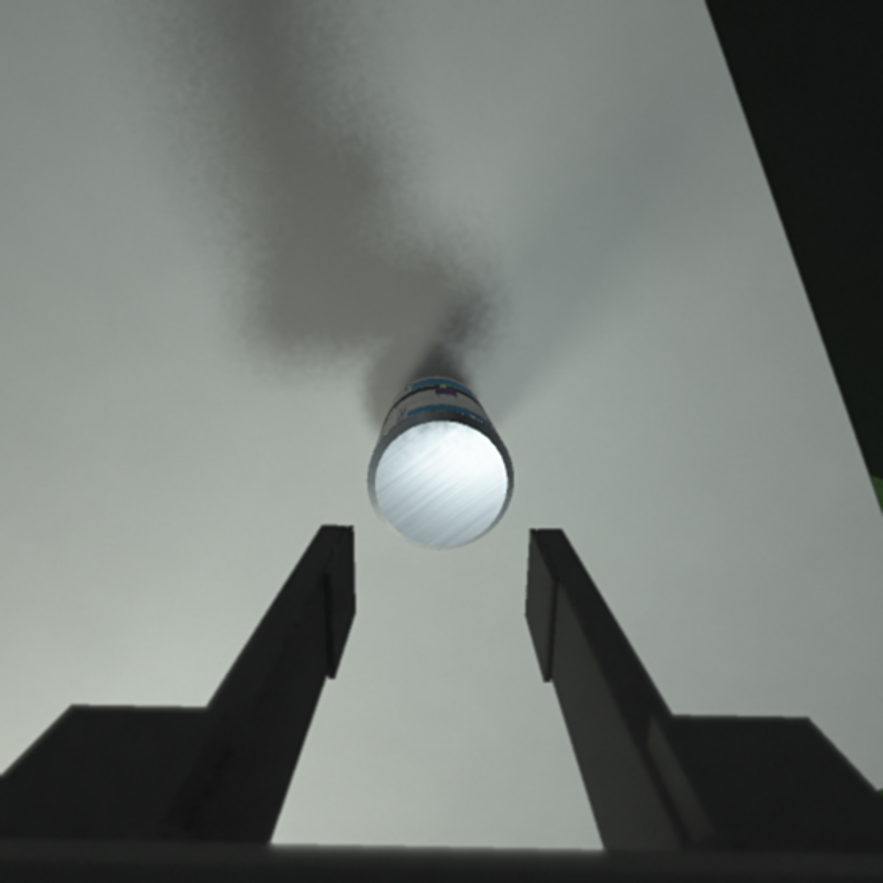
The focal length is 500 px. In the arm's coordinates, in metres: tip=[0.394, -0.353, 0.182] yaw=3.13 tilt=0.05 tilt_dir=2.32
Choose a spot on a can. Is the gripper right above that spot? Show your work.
Can: at (439, 467)
Where the gripper would land: (434, 449)
Gap right in the picture ≈ 0.002 m
Gap up in the picture ≈ -0.008 m
Picture right, in the arm's axes = (cos(yaw), sin(yaw)) = (cos(3.13), sin(3.13)) = (-1.000, 0.012)
Picture up, in the arm's axes = (-sin(yaw), cos(yaw)) = (-0.012, -1.000)
Move = gap right × picture right + gap up × picture up = 0.002 × (-1.000, 0.012) + (-0.008) × (-0.012, -1.000) = (-0.002, 0.008) m
New position = tip + move = (0.394, -0.353) + (-0.002, 0.008) = (0.392, -0.345) m
Distance to move = √((-0.002)² + 0.008²) = 0.008 m
Lined up (within 0.02 m)? 0.008 < 0.02, so yes
